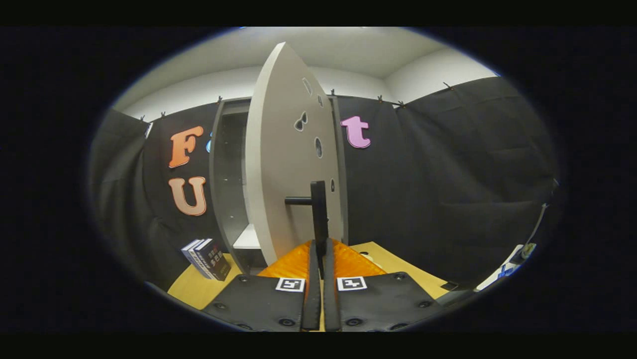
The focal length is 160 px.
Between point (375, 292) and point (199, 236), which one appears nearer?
point (375, 292)

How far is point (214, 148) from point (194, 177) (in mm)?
728

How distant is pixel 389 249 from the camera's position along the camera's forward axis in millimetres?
1223

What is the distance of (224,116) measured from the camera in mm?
442

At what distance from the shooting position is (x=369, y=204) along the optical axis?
1.176 m

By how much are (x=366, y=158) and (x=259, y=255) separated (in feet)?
3.311

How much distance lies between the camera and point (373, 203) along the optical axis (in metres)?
1.182

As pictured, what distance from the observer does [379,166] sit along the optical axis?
118.8 cm

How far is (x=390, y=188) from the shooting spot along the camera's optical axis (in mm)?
1203

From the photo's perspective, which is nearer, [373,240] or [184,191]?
[184,191]

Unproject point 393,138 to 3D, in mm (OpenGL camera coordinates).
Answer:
(605, 452, -1223)

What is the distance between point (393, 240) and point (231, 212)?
1.245m

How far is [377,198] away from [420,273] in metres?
0.706

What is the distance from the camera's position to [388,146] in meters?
1.210

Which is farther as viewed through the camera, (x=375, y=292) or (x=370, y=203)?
(x=370, y=203)

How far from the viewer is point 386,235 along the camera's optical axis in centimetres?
121.3

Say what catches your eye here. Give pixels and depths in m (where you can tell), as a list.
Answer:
- black handle (318, 209)
- wooden table (199, 289)
- grey cabinet (226, 164): 0.511 m

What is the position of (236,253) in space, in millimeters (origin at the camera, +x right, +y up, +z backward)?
(-310, -280, -485)
